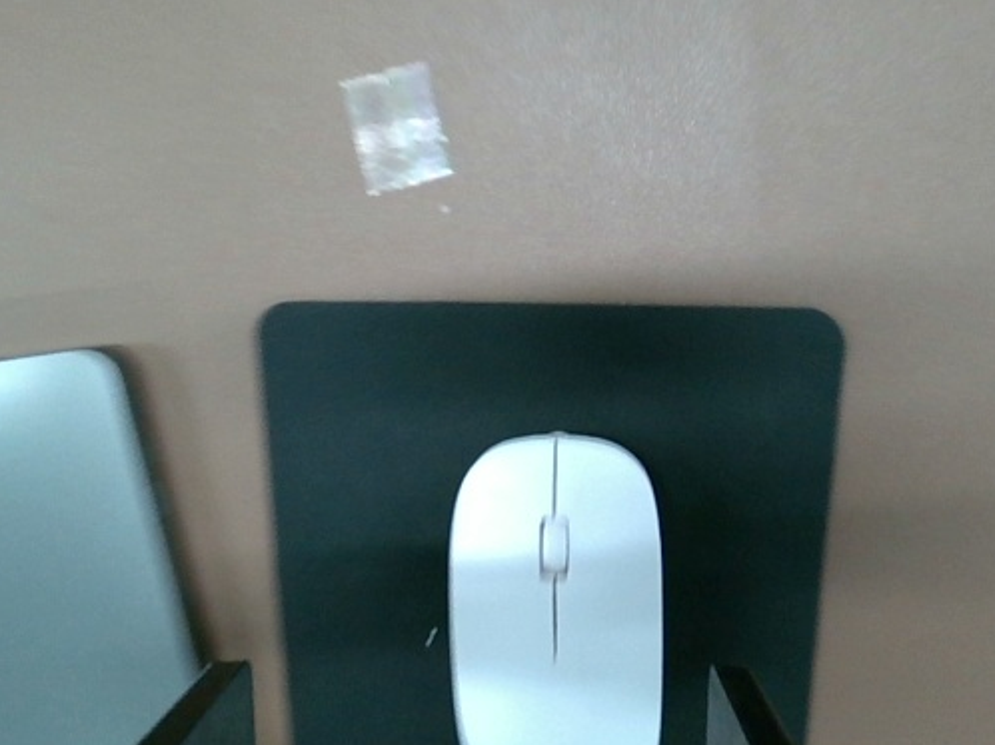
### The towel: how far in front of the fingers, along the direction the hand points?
Towel not found

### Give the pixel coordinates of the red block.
Not in frame

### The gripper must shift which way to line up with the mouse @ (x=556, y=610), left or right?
Right

